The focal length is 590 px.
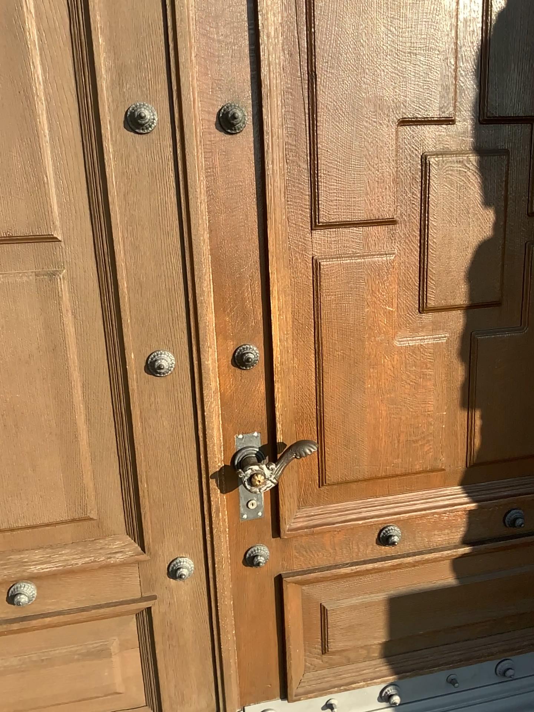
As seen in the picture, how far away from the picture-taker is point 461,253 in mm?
1442

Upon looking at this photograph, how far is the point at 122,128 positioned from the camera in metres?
1.21

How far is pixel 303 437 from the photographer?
4.84ft

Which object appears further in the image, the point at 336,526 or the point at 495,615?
the point at 495,615

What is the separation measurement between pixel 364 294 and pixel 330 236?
0.53 feet

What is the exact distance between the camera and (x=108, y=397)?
1.35 m

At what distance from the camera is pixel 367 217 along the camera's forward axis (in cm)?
137

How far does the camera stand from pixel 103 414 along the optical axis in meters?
1.36

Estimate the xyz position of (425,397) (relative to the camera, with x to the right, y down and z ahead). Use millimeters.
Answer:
(408, 127, 1511)

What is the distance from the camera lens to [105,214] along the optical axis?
1251 mm

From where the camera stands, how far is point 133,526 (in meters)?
1.42

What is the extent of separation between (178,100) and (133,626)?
1251 mm

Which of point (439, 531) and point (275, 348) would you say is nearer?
point (275, 348)

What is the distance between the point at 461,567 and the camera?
65.3 inches

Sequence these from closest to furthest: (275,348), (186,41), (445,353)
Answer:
(186,41) < (275,348) < (445,353)

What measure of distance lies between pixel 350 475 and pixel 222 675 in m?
0.63

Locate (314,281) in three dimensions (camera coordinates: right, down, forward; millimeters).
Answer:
(114, -158, 1389)

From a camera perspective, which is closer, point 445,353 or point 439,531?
point 445,353

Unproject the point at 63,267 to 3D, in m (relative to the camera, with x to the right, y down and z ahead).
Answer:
(-0.43, -0.17, 1.26)

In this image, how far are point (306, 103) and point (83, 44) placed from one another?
0.47m

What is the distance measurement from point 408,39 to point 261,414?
910mm

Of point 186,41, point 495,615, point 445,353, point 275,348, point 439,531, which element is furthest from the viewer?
point 495,615

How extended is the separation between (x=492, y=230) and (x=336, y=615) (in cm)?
109
